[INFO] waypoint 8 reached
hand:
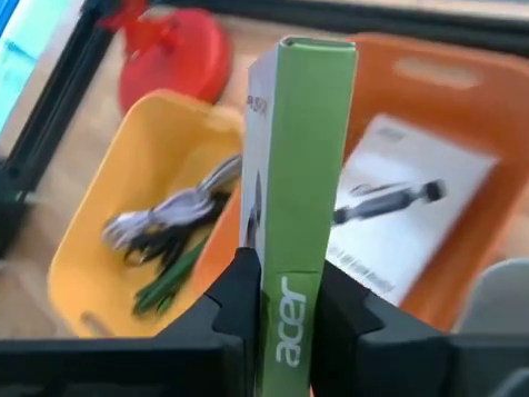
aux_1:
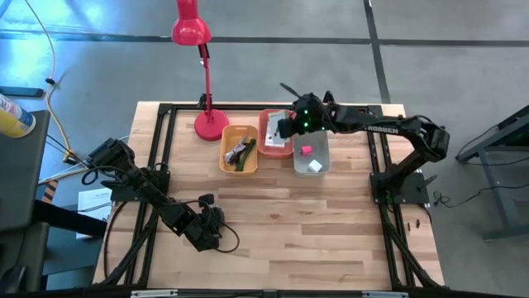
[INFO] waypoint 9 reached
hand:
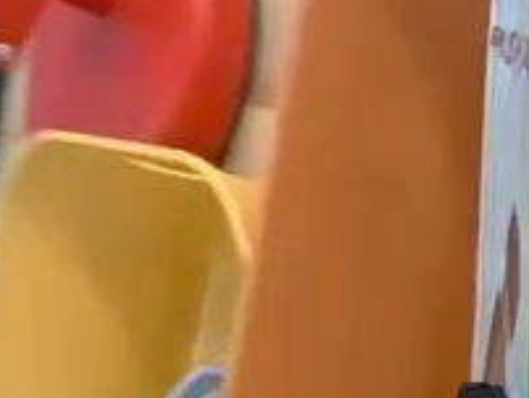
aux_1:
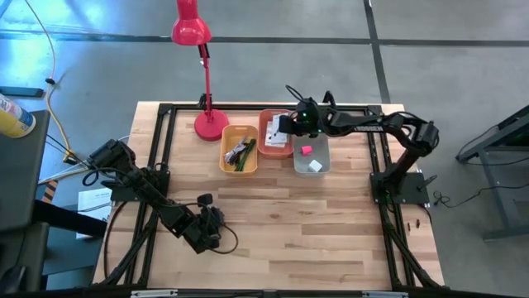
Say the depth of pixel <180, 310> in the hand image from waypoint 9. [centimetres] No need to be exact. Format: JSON {"estimate_cm": 34}
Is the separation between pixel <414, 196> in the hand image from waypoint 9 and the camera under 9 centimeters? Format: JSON {"estimate": false}
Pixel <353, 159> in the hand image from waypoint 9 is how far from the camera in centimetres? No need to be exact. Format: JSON {"estimate_cm": 20}
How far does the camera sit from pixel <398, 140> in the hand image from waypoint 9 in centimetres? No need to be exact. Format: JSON {"estimate_cm": 20}
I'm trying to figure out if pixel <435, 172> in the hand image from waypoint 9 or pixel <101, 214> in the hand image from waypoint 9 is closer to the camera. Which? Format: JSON {"estimate": "pixel <435, 172> in the hand image from waypoint 9"}
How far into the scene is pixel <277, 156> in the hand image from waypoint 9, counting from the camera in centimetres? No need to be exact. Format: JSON {"estimate_cm": 19}
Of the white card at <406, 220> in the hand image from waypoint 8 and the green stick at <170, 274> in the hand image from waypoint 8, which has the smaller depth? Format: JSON {"estimate": "white card"}
